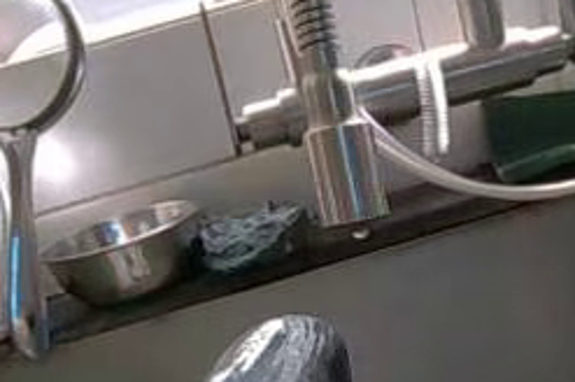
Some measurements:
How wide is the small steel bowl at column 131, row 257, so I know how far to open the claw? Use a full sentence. The small steel bowl at column 131, row 257 has a width of 73 mm.
